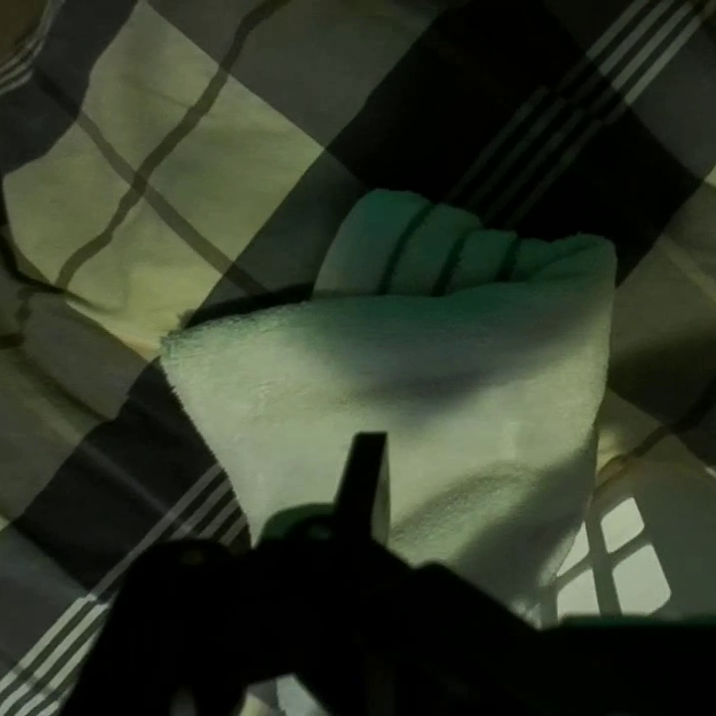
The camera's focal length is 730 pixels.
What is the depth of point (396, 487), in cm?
34.7
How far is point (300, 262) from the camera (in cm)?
36.8
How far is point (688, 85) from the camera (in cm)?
41.7
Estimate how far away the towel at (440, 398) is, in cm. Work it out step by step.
True size ≈ 20.3 cm
Edge pixels: (169, 336), (595, 434)
Apparent size = √((595 - 169)² + (434 - 336)²) = 437 px
Distance from the camera = focal length × true size / apparent size = 730 × 20.3 / 437 = 33.9 cm
